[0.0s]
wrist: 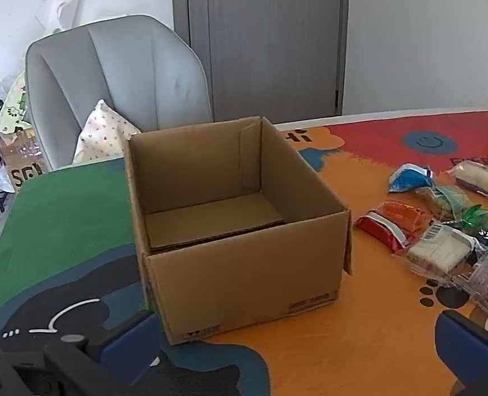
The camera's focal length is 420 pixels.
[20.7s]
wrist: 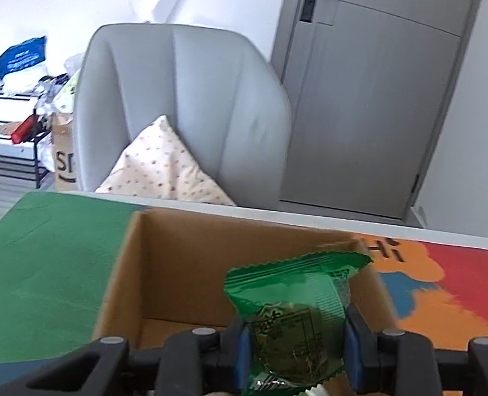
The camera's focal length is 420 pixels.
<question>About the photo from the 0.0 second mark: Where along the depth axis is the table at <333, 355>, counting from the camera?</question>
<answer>Looking through the camera, the table at <333, 355> is about 310 millimeters away.</answer>
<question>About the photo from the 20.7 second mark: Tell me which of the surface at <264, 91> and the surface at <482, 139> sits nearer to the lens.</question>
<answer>In the depth comparison of the surface at <264, 91> and the surface at <482, 139>, the closer one is the surface at <264, 91>.</answer>
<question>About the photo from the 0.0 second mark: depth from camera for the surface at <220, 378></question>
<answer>The depth of the surface at <220, 378> is 299 millimeters.</answer>
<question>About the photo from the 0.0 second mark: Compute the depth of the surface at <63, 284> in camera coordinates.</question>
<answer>The z-distance from the camera to the surface at <63, 284> is 396 millimeters.</answer>
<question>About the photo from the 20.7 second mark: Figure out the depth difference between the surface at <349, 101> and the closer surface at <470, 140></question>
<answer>Seen from the camera, the surface at <349, 101> lies further off than the surface at <470, 140> by about 263 millimeters.</answer>
